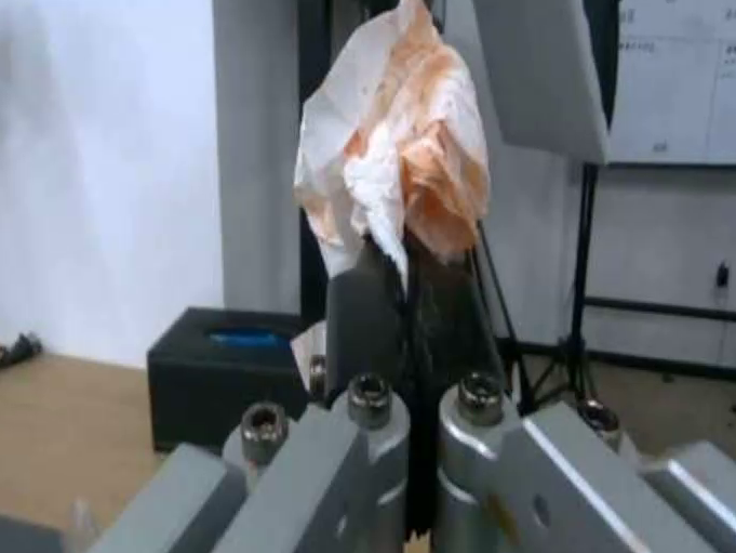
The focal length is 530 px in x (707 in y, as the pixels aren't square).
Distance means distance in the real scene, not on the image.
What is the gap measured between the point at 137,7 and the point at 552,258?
2.508m

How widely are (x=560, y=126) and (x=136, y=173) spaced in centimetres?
128.9

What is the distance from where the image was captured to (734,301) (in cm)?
262.9

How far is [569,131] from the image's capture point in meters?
1.591

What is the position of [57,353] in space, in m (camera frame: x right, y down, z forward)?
(-0.487, 0.090, 0.811)

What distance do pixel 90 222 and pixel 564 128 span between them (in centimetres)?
133.5

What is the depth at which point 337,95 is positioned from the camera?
146mm

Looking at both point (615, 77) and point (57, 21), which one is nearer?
point (57, 21)

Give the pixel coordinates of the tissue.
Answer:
(398, 153)

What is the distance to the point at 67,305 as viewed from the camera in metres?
0.794

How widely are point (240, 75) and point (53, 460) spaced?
436mm

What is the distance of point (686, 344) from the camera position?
8.827ft

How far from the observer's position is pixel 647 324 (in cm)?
271.8

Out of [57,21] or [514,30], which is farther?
[514,30]

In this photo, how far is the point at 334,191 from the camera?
5.58 inches

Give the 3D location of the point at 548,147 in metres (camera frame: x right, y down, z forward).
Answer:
(0.582, -0.313, 1.729)

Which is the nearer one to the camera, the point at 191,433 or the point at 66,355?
the point at 191,433

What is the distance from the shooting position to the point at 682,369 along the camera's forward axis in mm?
2733
